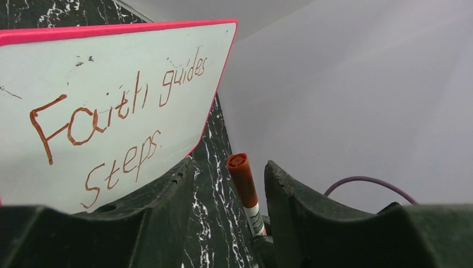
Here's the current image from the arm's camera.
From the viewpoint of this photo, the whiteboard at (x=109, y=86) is 202 millimetres away.
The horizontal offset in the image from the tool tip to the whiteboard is 102 millimetres to the left.
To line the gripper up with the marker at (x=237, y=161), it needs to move 5 millimetres to the right.
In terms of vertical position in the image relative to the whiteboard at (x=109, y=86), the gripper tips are further down.
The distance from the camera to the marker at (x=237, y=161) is 127 millimetres.
